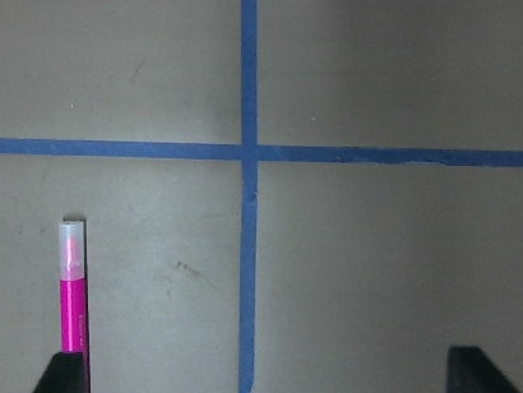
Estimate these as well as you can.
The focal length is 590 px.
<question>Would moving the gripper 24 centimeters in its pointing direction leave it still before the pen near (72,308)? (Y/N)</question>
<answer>N.</answer>
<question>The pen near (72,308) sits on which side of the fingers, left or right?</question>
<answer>left</answer>
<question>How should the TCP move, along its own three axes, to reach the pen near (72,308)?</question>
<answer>Left: 10.0 centimeters, down: 5.9 centimeters, forward: 19.4 centimeters.</answer>
